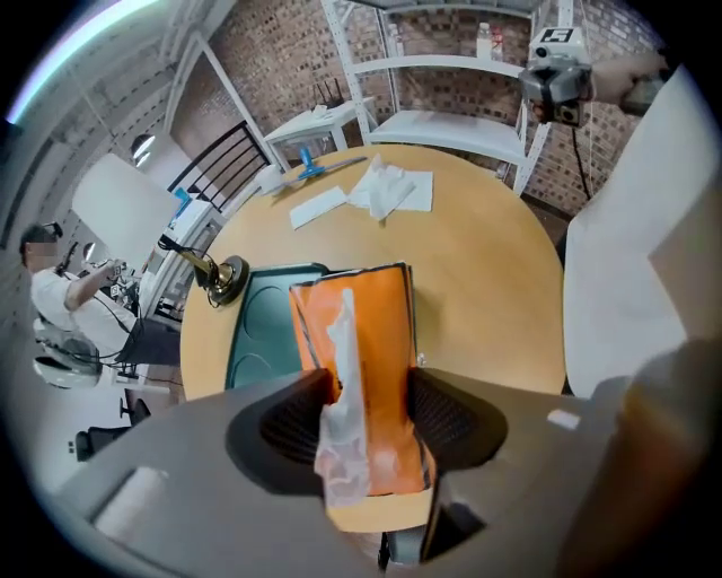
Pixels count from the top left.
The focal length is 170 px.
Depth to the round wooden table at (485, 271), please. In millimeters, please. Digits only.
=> 254
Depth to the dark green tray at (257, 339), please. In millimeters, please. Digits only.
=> 214
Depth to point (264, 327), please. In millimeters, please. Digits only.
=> 218
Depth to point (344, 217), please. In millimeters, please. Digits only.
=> 372
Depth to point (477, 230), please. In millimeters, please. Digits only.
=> 287
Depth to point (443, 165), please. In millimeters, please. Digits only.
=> 385
